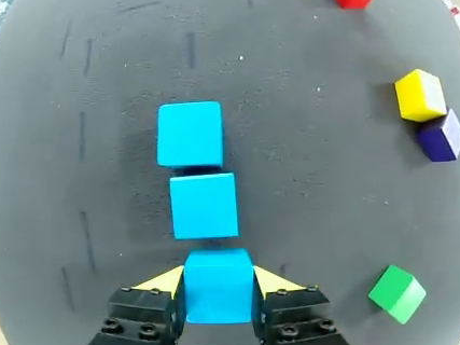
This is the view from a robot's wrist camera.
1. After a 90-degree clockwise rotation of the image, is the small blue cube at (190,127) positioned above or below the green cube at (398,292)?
above
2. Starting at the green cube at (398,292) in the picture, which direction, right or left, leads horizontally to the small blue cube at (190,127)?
left
